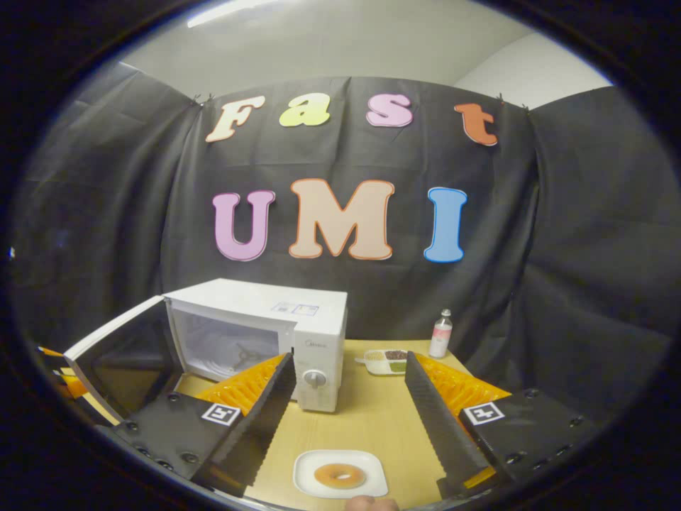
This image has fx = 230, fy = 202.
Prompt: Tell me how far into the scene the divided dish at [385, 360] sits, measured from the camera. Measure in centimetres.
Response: 59.6 cm

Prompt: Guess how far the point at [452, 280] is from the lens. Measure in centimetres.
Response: 76.8 cm

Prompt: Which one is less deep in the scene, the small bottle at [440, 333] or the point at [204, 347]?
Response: the point at [204, 347]

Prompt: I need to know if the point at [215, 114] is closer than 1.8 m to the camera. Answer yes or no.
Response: yes

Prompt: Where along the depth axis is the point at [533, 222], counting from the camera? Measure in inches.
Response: 26.9 in

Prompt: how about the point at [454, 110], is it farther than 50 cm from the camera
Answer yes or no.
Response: yes

